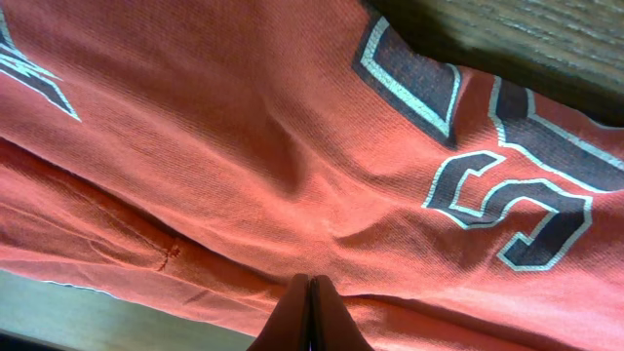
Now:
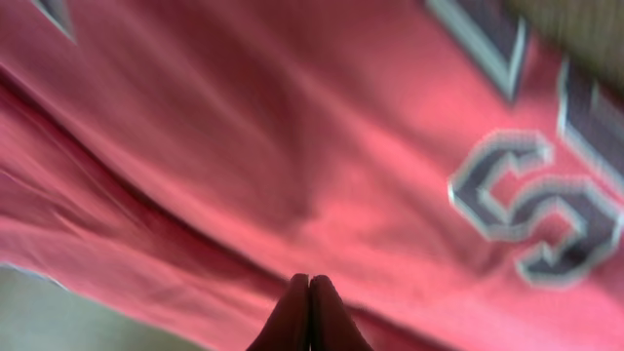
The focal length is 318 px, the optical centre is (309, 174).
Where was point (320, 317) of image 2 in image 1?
on the gripper
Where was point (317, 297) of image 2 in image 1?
on the gripper
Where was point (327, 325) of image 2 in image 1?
on the gripper
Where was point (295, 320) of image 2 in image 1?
on the gripper
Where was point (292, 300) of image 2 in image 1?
on the gripper
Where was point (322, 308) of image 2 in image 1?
on the gripper
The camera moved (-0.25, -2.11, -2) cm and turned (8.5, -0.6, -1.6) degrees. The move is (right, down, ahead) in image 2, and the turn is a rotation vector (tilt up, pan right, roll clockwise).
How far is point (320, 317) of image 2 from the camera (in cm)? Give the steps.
Same point in image 1: it moves with the camera, so can't triangulate
Depth ≈ 6.7 cm
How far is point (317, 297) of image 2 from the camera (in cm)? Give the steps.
Same point in image 1: it moves with the camera, so can't triangulate
Depth ≈ 7.5 cm
